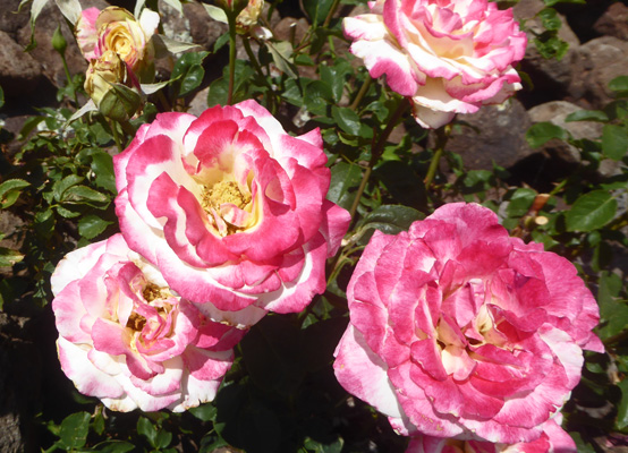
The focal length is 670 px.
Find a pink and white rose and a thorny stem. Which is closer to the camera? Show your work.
Pink and white rose: at (465, 330), depth ≈ 23.9 cm
Thorny stem: at (368, 169), depth ≈ 32.4 cm
Depths: 23.9 < 32.4
Closer: pink and white rose
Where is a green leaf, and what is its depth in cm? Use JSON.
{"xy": [344, 184], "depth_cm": 33.1}
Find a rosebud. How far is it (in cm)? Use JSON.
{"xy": [119, 37], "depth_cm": 28.9}
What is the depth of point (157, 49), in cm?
29.7
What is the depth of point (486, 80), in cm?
27.0
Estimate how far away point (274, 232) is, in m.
0.224
